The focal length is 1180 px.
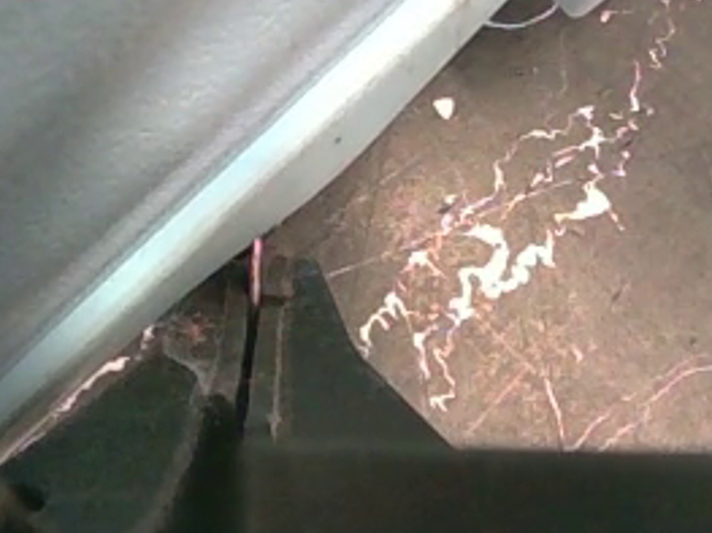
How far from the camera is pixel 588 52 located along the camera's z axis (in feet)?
0.818

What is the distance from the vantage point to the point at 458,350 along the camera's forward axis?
248mm

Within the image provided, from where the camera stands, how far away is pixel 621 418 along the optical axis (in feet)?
0.818

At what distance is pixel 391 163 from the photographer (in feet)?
0.813

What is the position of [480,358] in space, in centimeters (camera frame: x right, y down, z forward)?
(2.6, 1.9, 24.8)

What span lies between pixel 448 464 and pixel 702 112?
23.1 cm

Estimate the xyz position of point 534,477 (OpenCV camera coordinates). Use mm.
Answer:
(5, 6, 35)

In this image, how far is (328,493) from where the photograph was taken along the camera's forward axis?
34 millimetres

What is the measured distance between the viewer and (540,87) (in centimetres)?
24.9

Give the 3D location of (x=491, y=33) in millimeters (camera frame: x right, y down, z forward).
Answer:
(29, -50, 249)

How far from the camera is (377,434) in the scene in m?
0.088

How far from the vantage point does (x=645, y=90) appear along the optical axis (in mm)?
250

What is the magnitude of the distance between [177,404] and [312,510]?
0.062 m

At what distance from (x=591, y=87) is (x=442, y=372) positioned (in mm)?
68

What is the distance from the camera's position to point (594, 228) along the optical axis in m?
0.249
